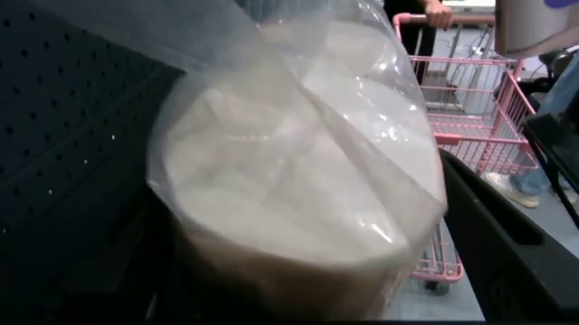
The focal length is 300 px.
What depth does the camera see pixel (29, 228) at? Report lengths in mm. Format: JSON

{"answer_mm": 284}

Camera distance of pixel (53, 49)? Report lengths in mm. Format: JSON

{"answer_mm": 306}

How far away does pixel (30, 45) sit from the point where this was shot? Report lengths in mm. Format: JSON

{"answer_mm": 285}

